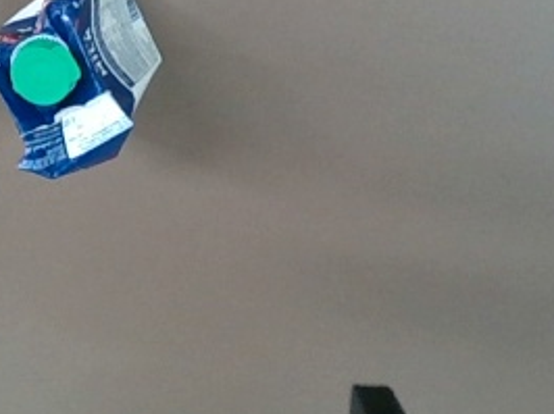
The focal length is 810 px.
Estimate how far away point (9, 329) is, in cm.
63.8
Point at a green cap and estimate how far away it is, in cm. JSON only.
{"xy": [46, 71], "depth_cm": 38.9}
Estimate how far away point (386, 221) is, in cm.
60.7
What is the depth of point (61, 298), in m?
0.630
